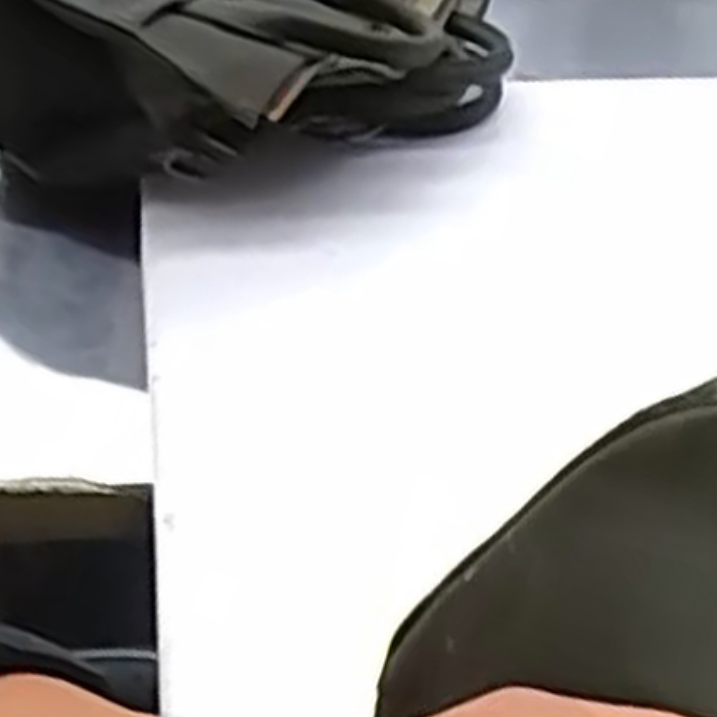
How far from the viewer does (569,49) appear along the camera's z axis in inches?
36.68

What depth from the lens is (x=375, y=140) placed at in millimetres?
677

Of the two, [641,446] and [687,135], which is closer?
[641,446]

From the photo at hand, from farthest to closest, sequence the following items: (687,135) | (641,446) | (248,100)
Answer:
(687,135)
(248,100)
(641,446)

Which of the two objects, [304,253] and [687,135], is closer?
[304,253]

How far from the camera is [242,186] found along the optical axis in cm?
61.9

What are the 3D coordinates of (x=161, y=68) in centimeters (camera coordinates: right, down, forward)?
(-8.6, -12.6, 57.1)

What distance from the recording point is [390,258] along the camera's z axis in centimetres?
61.8

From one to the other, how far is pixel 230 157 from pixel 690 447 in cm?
40.5

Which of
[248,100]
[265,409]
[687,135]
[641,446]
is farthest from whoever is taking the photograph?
[687,135]

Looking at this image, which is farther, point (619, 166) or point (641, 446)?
point (619, 166)

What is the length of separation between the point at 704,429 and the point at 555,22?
0.75 m

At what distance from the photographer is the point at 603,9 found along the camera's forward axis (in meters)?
0.92

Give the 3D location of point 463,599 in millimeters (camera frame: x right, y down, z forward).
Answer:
(20, 47, 261)

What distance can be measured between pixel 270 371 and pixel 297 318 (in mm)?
31

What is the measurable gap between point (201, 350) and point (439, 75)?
0.600 ft

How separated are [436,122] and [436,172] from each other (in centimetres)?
5.0

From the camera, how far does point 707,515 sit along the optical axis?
22.9 cm

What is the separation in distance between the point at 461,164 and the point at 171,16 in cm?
16.2

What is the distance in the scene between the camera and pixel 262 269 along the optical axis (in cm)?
59.3

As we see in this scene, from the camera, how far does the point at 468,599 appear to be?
0.26m

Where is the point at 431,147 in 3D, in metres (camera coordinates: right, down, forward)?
(0.036, -0.107, 0.670)

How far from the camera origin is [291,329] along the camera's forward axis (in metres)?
0.61
